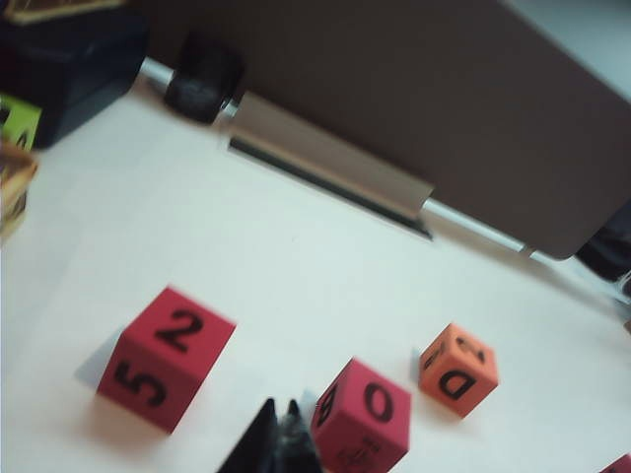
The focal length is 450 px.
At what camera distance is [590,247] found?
1.256 meters

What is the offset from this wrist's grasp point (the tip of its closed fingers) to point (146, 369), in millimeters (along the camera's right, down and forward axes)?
(-88, 34, 150)

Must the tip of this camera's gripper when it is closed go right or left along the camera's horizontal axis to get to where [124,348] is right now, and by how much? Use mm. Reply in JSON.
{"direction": "left", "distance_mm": 98}

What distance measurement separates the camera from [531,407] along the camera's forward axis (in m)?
0.493

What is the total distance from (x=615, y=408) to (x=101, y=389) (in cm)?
63.8

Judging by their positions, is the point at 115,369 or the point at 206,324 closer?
the point at 115,369

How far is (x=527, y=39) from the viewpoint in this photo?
706 mm

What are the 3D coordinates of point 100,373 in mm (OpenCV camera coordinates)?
(-135, 82, 270)

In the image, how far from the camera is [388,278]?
1.850 ft

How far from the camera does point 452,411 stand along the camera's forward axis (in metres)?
0.415

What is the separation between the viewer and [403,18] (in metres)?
0.662

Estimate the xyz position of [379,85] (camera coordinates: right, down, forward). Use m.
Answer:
(0.088, -0.243, 0.715)

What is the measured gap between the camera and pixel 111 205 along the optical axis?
0.399m

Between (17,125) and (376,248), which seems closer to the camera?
(17,125)

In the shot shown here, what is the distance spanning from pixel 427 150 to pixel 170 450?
0.664 m

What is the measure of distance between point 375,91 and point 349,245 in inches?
11.25

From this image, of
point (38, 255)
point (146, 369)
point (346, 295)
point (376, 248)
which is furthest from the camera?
point (376, 248)

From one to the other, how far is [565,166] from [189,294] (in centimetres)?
77.7

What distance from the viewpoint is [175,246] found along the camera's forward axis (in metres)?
0.399

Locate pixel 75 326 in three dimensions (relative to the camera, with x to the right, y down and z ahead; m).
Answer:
(-0.158, 0.057, 0.287)

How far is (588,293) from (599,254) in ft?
0.969

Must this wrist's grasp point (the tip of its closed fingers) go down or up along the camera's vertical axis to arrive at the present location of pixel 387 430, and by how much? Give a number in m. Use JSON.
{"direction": "down", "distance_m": 0.083}

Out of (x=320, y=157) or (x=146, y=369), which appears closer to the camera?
(x=146, y=369)

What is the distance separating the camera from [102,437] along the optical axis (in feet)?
0.798

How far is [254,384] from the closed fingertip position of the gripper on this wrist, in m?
0.242

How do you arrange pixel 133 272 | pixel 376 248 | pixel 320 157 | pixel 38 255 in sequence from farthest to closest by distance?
pixel 320 157 > pixel 376 248 > pixel 133 272 > pixel 38 255

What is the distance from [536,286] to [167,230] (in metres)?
0.718
